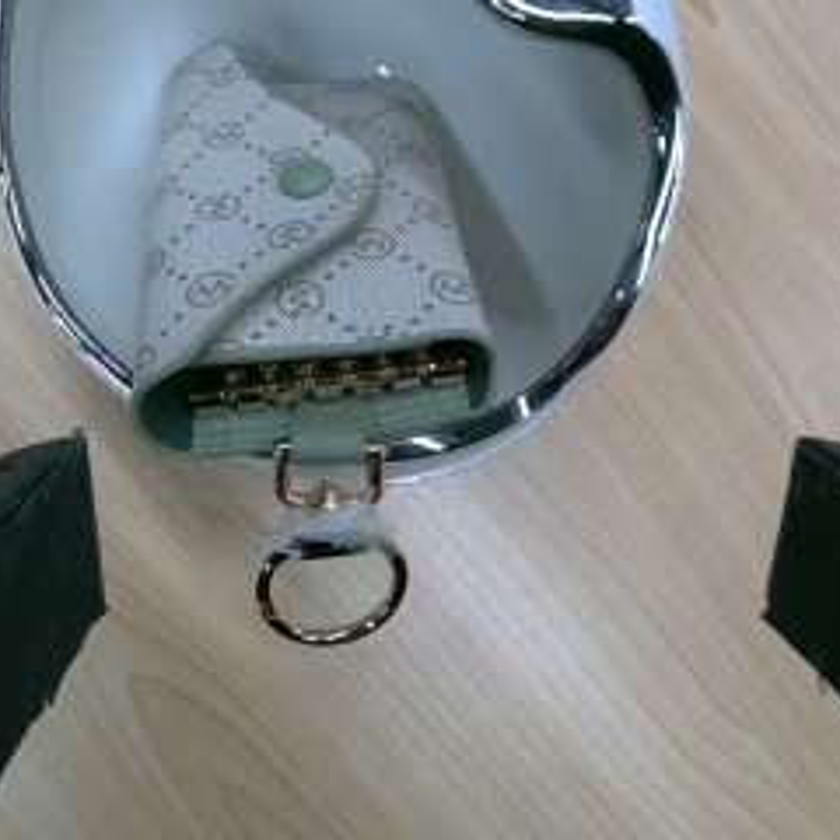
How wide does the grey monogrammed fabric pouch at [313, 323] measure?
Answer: My estimate is 0.058 metres.
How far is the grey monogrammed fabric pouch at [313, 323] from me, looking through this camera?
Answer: Roughly 0.129 metres from the viewpoint.
